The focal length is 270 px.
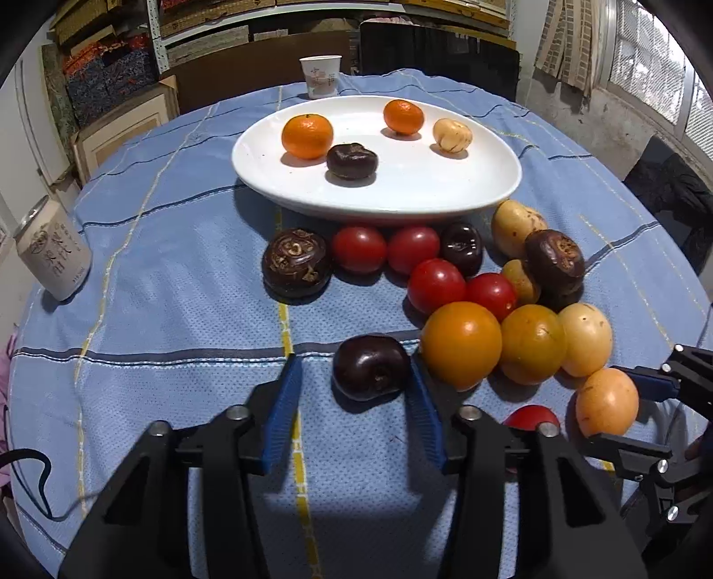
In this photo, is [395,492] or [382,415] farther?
[382,415]

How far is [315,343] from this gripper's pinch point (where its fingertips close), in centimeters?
2.1

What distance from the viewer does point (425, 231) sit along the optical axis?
0.472ft

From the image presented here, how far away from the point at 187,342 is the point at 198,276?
4.9 centimetres

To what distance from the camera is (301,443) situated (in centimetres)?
10.7

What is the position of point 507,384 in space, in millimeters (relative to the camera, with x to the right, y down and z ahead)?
(79, 46, 118)

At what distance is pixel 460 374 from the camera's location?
100 millimetres

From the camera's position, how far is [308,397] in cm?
11.9

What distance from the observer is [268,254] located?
144 millimetres

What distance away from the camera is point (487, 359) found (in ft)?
0.33

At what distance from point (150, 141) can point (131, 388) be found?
0.51 meters

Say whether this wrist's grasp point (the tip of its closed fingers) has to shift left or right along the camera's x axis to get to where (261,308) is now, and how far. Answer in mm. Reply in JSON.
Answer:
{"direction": "left", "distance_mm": 51}

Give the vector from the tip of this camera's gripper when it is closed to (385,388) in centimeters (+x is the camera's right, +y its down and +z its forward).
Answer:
(1.4, 0.4, -2.4)

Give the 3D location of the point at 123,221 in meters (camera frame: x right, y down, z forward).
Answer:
(-0.244, -0.077, 0.209)

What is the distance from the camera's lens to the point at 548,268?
4.43 inches

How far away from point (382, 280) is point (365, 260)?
0.062 ft

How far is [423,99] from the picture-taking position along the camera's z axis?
0.40m

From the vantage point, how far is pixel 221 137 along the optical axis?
311 mm

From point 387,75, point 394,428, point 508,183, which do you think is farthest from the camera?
point 387,75

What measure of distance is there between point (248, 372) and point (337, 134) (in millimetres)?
262

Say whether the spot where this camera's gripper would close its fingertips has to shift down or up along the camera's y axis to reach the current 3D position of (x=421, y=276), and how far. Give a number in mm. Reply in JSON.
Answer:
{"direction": "up", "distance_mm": 43}

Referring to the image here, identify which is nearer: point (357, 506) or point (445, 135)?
point (357, 506)

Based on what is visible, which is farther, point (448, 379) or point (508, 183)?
point (508, 183)

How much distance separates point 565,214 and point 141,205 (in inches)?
16.82

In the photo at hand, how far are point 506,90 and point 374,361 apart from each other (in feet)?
6.16

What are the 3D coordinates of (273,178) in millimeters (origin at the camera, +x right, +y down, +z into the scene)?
(-66, -97, 209)

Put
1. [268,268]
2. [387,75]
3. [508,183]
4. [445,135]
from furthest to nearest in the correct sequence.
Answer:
[387,75]
[445,135]
[508,183]
[268,268]
